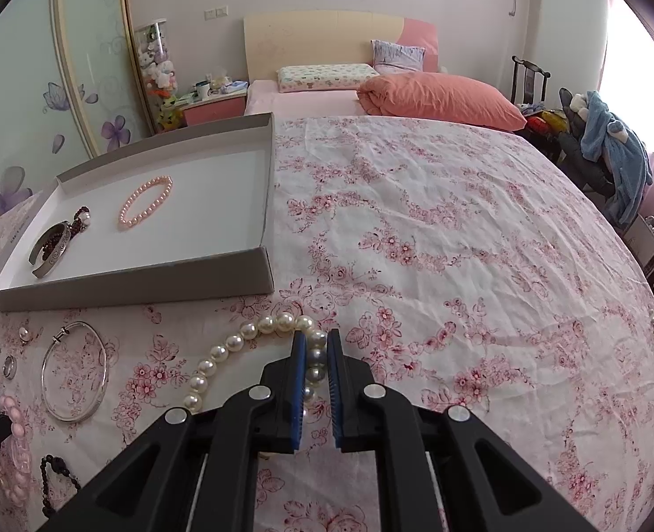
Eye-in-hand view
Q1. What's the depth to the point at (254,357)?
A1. roughly 125 mm

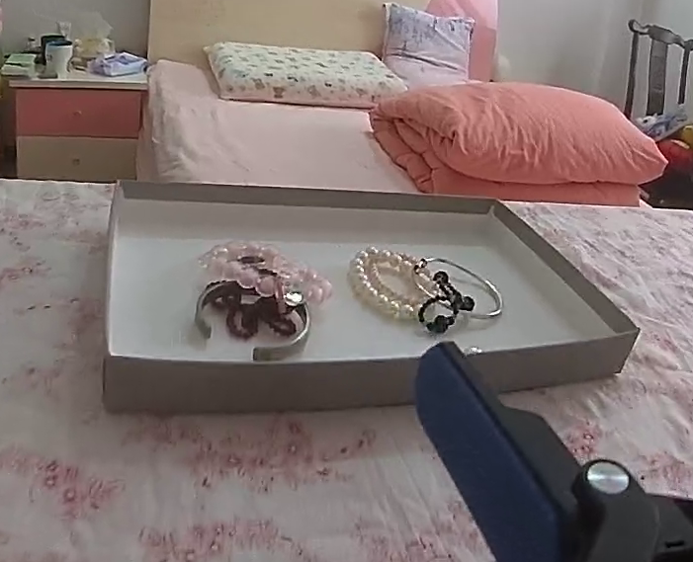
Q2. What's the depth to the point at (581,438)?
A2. roughly 329 mm

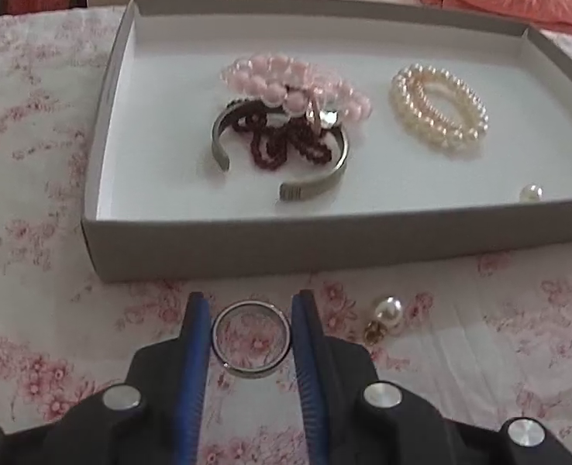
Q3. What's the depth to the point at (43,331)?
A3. roughly 159 mm

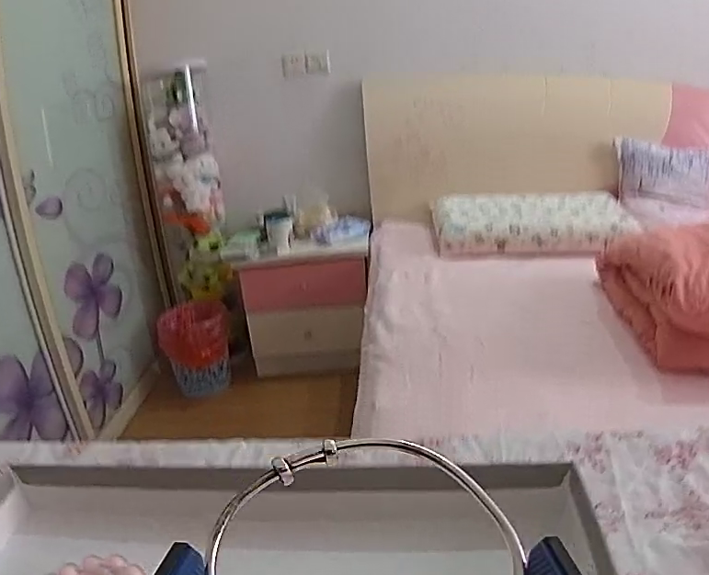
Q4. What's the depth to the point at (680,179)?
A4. roughly 1847 mm

